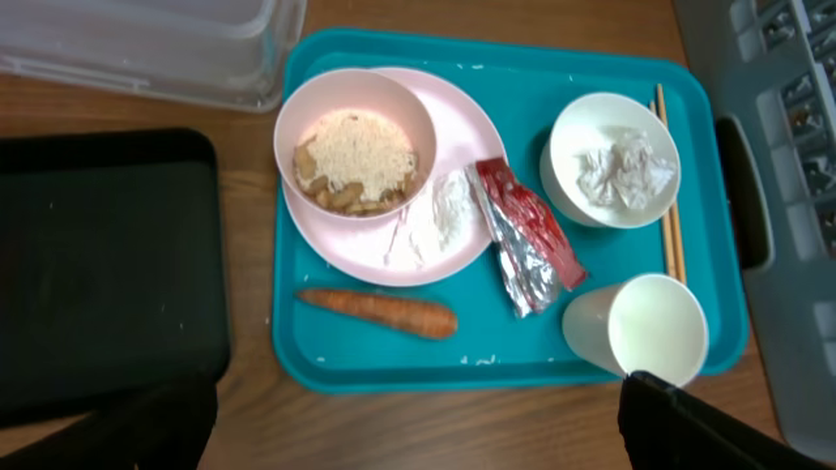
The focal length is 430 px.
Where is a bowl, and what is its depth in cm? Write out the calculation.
Position in the image: (602, 115)
Edge pixels: (610, 93), (610, 226)
Size in pixels = 226 - 93 = 133 px
Physical size ~ 11.6 cm
Depth = focal length * physical size / size in pixels = 430 * 11.6 / 133 = 37.5 cm
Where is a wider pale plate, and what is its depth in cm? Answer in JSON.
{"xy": [353, 243], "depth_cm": 34.2}
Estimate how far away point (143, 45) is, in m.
0.286
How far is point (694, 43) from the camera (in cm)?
44.8
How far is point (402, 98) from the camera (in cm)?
33.5
